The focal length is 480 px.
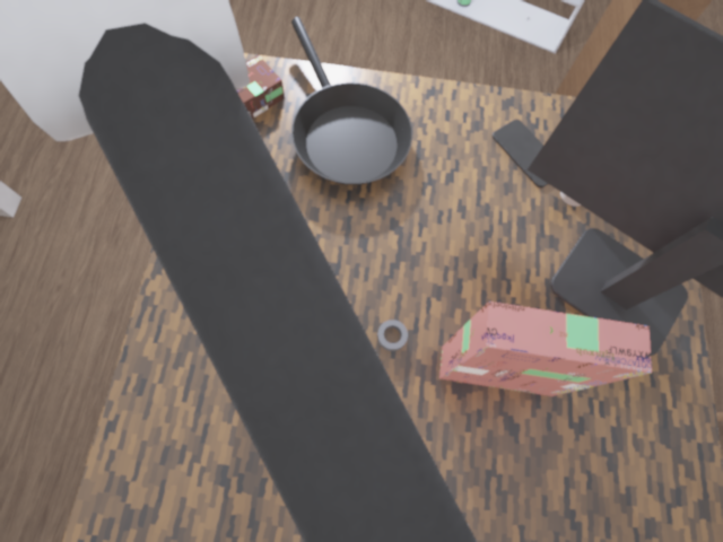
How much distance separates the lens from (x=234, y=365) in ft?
0.756

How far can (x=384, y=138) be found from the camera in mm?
983

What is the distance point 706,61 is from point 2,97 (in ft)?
7.932

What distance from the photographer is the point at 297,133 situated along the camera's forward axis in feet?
3.102

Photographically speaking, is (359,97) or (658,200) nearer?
(658,200)

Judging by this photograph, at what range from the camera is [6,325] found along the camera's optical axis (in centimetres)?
164.9

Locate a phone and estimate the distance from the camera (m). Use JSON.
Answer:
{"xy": [520, 147], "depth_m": 0.985}

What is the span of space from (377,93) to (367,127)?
0.071 m

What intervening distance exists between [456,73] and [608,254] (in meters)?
1.479

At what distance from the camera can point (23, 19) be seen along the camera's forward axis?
219 mm

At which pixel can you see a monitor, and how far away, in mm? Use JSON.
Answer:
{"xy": [644, 172], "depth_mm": 652}

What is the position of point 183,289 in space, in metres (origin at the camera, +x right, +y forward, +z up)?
(-0.089, 0.238, -0.009)

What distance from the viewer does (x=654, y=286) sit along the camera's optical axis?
2.534 ft

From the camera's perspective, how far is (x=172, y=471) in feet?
2.473

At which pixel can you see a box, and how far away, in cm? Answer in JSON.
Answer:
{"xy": [543, 350], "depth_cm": 56.0}

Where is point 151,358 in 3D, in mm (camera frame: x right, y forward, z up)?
(-358, 813, -150)

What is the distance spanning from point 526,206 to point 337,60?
4.878 feet

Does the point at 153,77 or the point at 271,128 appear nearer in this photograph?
the point at 153,77

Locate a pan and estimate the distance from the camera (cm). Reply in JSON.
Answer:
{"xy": [348, 127], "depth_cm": 98.9}

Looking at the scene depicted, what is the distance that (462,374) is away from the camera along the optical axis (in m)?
0.749

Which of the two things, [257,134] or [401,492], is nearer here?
[401,492]
